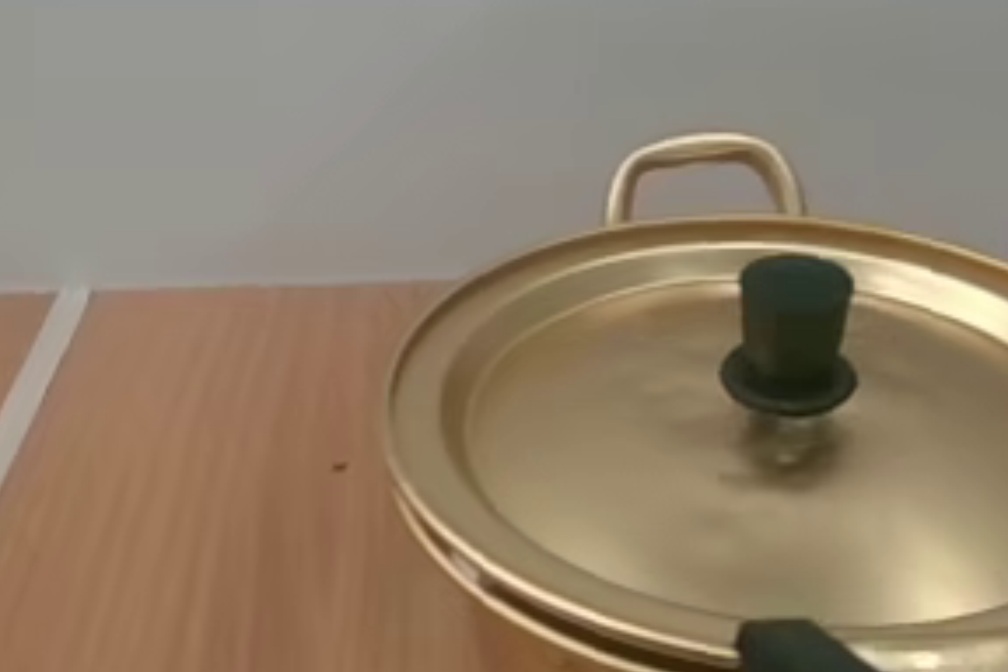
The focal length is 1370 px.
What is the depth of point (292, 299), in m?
0.49
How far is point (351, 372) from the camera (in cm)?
44.9
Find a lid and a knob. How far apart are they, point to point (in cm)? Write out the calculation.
Lid: at (680, 432), depth: about 27.6 cm
Knob: at (782, 372), depth: about 27.6 cm
Offset across the image: about 2.4 cm
Depth offset = 27.6 - 27.6 = 0.0 cm
Distance = sqrt(offset across the image^2 + depth offset^2) = sqrt(2.4^2 + 0.0^2) = 2.4 cm
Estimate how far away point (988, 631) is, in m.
0.22
